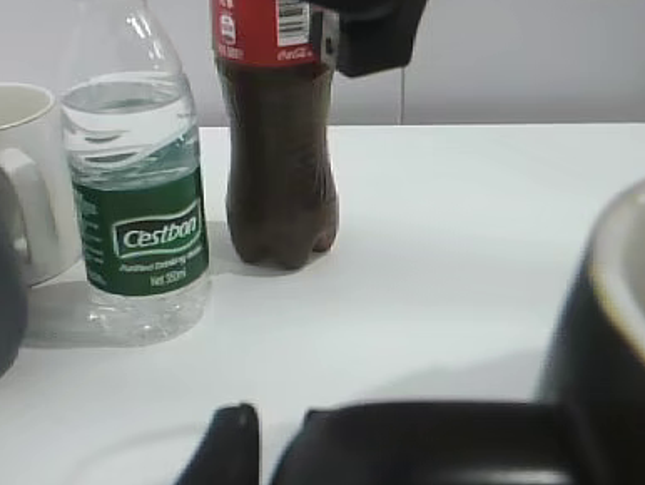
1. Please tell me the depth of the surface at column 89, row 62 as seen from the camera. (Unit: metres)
Approximately 0.327 m.
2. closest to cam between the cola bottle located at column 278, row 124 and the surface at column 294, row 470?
The surface at column 294, row 470 is in front.
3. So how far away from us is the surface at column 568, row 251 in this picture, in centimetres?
Estimated at 44.8 cm.
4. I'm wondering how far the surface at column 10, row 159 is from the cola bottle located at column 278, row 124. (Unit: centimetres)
Looks like 12.7 cm.
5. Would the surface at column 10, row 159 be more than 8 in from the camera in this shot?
Yes.
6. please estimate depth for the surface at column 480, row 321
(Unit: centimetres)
Roughly 38.9 cm from the viewpoint.
